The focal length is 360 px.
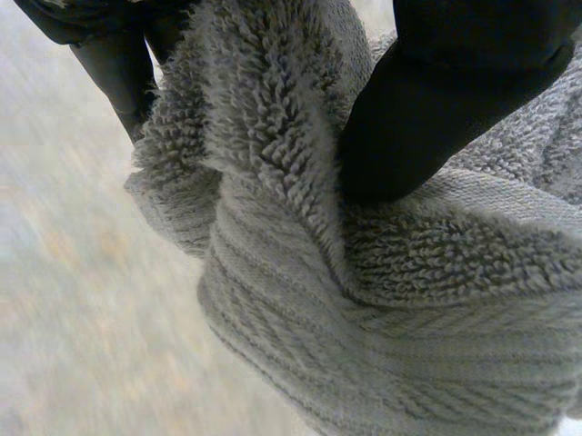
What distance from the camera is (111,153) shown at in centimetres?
49.3

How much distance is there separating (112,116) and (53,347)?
31.8 centimetres

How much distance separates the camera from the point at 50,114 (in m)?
0.47

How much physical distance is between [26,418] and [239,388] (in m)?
0.27

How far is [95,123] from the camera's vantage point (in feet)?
1.61

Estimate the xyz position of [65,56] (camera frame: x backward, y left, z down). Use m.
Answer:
(-0.486, 0.310, -0.226)

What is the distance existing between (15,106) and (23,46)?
0.08 metres

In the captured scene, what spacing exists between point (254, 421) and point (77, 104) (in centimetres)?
51.3

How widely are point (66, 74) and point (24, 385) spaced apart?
0.41 m

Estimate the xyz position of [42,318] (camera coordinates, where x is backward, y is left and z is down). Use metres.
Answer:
(-0.455, 0.321, 0.126)

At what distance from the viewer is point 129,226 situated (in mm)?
493

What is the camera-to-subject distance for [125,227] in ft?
1.61

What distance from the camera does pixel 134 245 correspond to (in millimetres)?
493

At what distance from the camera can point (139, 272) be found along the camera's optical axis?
49.2cm

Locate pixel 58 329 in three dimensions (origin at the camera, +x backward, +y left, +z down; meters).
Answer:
(-0.459, 0.303, 0.141)

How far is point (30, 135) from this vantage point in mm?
466

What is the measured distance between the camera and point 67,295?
18.31 inches

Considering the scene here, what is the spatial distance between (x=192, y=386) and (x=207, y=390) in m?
0.02
